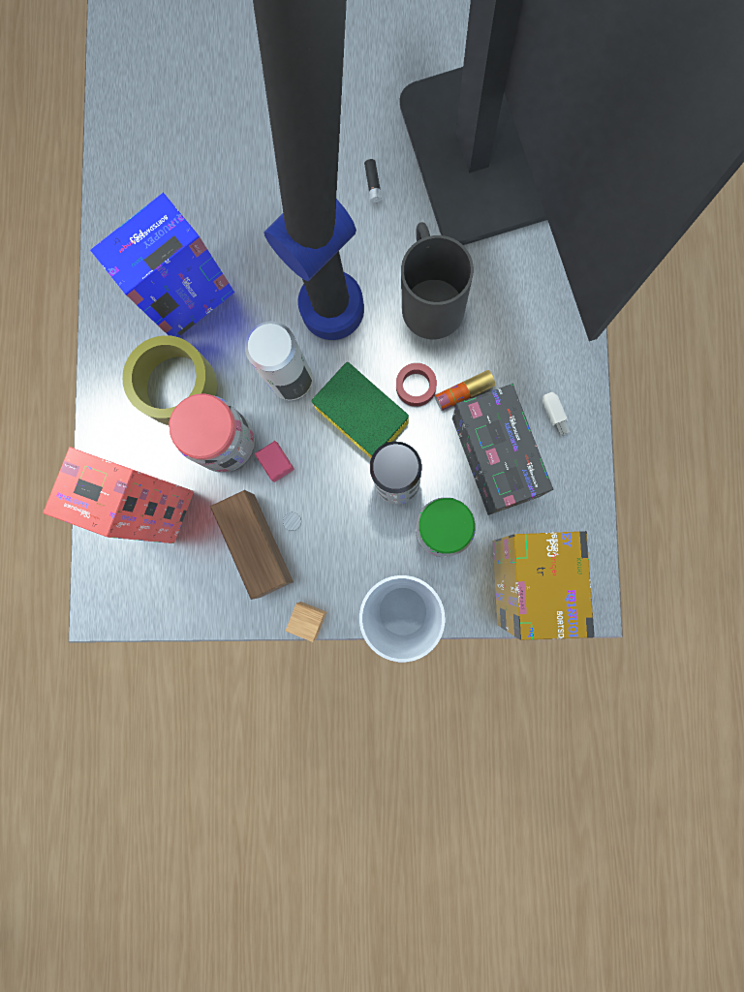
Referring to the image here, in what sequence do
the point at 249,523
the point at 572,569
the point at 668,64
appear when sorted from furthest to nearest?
the point at 249,523
the point at 572,569
the point at 668,64

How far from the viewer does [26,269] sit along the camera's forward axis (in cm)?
161.2

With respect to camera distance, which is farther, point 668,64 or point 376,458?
point 376,458

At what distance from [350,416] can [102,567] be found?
0.35 meters

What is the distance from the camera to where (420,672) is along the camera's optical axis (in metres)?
1.47

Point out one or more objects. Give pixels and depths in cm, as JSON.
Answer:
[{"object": "can", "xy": [279, 359], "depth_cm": 70.6}, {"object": "battery", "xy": [373, 180], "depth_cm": 84.6}]

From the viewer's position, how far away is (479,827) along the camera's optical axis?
1435 mm

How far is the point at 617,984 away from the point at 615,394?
121.1cm

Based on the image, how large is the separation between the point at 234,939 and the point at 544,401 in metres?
1.30

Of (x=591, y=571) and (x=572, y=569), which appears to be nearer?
(x=572, y=569)

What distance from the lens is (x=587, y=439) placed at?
2.674 feet

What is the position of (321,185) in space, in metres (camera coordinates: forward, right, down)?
(0.500, -0.037, -0.225)

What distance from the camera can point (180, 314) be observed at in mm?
812

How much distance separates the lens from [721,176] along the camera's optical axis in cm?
39.5

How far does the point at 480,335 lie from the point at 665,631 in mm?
922

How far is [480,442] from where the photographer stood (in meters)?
0.74

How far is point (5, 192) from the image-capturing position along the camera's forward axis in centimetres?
163.5

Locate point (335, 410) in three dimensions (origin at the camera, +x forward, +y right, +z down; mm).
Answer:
(795, -42, -99)
